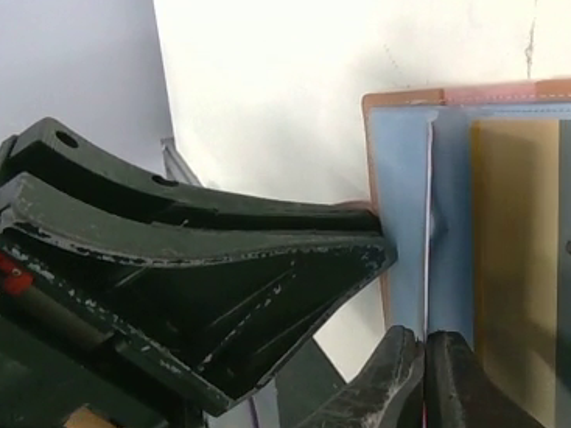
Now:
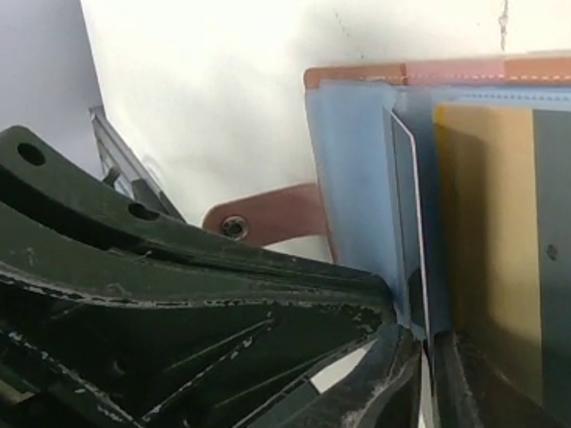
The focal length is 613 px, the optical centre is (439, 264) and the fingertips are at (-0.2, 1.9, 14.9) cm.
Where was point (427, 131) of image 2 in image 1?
[463, 144]
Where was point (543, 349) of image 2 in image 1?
[558, 340]
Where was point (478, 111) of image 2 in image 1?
[511, 123]
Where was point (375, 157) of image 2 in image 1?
[418, 168]
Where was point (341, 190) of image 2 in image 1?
[389, 195]
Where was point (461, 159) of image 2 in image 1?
[494, 165]
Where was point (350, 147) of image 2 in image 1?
[398, 159]
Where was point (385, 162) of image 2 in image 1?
[426, 172]
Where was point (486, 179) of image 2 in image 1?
[516, 181]
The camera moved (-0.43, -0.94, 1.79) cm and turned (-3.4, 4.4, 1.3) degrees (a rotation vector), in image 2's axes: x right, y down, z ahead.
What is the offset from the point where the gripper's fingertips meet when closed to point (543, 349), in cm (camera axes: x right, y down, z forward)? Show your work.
Match in image 1: (558, 340)
Lens distortion: small
Without the rotation = (558, 340) rotated by (3.4, -4.4, -1.3) degrees = (511, 300)
Parallax in y = 300 - 349 = -49 px
Pixels from centre = 300 - 264 = 36 px
Depth = (focal length * move down - pixels from centre * move ahead) / parallax = (613 * (-0.94) - 36 * 1.79) / (-49) = (-576.22 - 64.44) / (-49) = -640.66 / (-49) = 13.1 cm
Right of the camera = (x - centre x) * depth / focal length = (543 - 439) * 13.1 / 613 = 2.2 cm
Down from the camera = (y - centre y) * depth / focal length = (349 - 264) * 13.1 / 613 = 1.8 cm
From the fingertips = (right, down, depth) - fingertips = (2.2, 1.8, 13.1) - (-0.2, 1.9, 14.9) = (2.4, -0.1, -1.8) cm
Between the fingers? maybe
